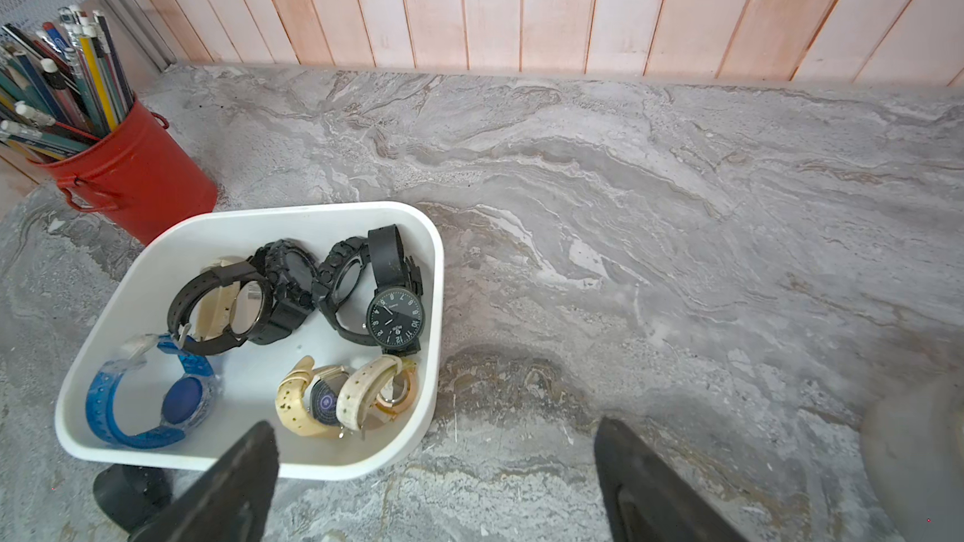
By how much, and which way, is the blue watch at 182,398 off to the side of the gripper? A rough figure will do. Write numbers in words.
Left seven inches.
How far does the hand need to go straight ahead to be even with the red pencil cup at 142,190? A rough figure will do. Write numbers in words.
Ten inches.
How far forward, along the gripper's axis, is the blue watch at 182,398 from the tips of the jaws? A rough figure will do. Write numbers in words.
Five inches.
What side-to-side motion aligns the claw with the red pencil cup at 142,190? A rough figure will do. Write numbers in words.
Left eleven inches.
